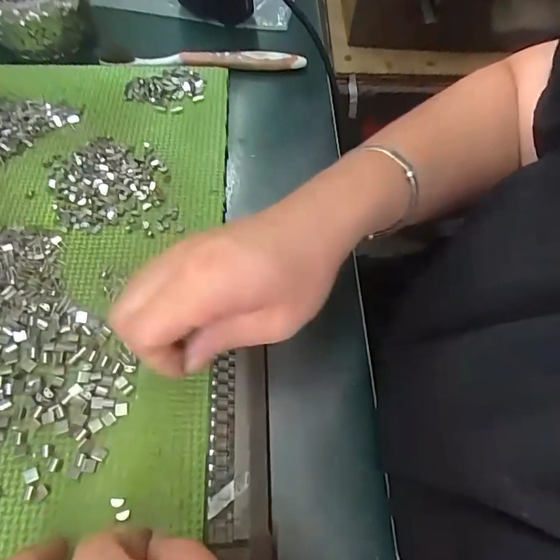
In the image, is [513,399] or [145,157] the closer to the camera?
[513,399]

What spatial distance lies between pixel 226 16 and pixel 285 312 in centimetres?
35.7

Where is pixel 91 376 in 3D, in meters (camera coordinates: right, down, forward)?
(-0.109, 0.056, 0.238)

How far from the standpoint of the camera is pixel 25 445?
0.22 m

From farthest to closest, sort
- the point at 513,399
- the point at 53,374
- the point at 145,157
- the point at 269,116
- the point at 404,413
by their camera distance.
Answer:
the point at 269,116 → the point at 145,157 → the point at 53,374 → the point at 404,413 → the point at 513,399

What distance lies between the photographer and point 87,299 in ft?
0.86

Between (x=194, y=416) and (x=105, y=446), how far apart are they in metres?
0.05

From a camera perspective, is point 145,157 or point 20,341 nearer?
point 20,341

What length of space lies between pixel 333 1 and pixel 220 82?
21.0cm

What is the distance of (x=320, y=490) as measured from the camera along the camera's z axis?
22.7 cm

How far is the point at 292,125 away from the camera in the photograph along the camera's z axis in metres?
0.35

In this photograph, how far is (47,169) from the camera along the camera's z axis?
0.31m

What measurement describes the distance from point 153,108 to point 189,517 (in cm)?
30.1

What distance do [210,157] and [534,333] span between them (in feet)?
0.84

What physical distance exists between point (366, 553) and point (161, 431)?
4.92 inches

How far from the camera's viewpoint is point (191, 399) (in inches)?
9.26

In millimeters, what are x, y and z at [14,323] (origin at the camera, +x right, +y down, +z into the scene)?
(-161, 26, 250)

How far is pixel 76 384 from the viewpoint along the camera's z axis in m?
0.23

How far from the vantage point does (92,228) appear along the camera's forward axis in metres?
0.29

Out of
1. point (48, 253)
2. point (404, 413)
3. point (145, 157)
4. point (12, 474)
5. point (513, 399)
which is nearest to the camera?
point (513, 399)

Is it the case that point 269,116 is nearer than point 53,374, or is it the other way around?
point 53,374

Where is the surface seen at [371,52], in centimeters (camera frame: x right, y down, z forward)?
(9.2, -22.9, 41.5)

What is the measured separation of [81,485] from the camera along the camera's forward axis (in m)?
0.21
